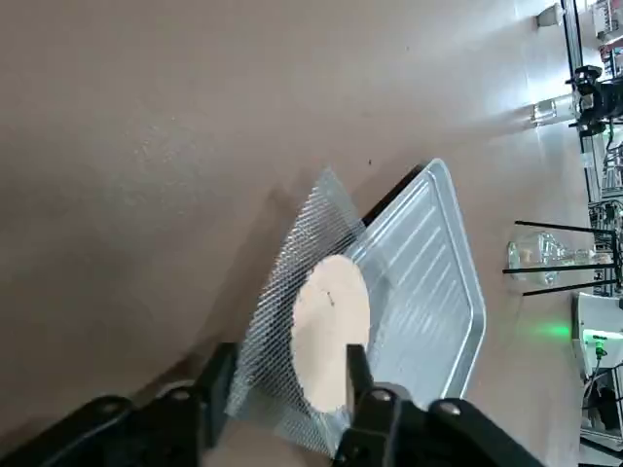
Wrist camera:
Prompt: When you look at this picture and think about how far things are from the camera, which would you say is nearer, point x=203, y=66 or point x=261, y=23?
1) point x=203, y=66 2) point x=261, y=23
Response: 1)

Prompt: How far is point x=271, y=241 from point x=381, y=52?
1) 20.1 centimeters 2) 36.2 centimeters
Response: 1)

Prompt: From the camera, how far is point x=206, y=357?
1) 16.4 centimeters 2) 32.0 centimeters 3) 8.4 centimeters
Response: 1)

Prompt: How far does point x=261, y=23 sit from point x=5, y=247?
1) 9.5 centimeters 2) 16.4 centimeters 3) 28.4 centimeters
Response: 2)

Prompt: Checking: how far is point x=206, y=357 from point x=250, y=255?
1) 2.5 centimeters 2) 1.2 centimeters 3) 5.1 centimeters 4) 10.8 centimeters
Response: 3)

